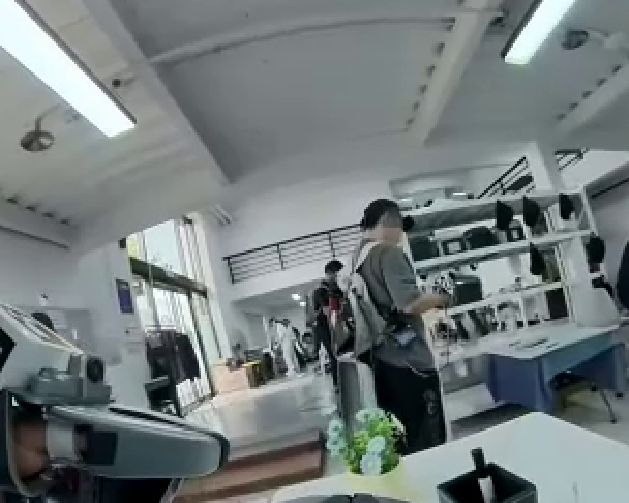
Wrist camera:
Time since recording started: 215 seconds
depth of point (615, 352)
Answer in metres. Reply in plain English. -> Point (615, 352) sits about 1.37 meters away.
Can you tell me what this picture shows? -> It shows a bright indoor space with white walls, where a person wearing a backpack stands near shelves while others are in the background, with flowers and a black container on a white table in front.
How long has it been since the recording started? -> 215 seconds
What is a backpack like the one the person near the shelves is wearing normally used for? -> It is used for carrying personal belongings on your back.
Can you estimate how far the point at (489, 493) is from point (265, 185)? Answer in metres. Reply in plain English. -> Straight line: 3.12 meters.
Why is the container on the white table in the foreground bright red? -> It isn't red; it's black.
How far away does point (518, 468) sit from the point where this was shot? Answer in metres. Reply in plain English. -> I'd estimate 0.40 meters.
